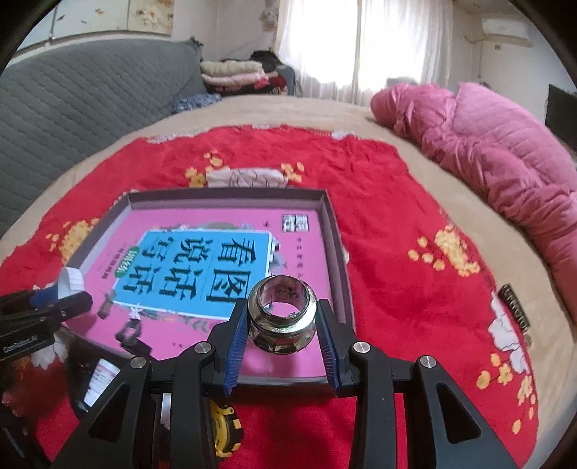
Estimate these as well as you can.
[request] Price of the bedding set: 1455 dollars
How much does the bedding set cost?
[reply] The bedding set costs 1455 dollars.
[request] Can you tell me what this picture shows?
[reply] A shallow grey box with a pink inside and a blue panel sits on a red patterned cloth on a bed, with a shiny round silver object and black gripper parts in front of it.
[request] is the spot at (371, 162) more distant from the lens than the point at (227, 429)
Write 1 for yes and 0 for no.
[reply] 1
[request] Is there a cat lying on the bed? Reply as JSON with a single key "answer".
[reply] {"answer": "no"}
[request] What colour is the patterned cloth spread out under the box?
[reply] Mostly red
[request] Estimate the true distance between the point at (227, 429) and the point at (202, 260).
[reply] 0.165 m or so.
